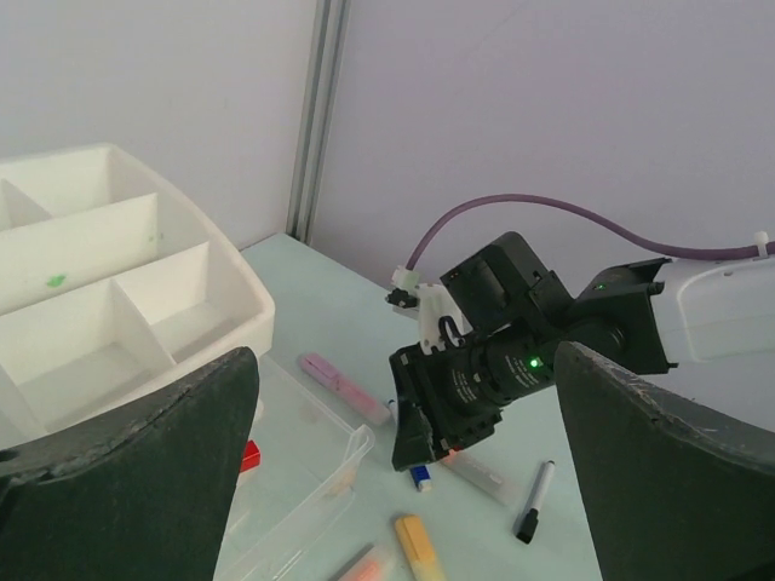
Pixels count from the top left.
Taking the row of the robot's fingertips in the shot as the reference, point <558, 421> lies below it.
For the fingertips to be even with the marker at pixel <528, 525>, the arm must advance 0.059 m.
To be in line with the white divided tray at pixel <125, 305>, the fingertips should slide 0.146 m left.
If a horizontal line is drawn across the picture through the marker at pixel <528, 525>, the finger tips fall above it.
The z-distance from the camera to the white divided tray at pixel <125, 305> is 0.270 m.
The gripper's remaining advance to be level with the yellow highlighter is 0.044 m.
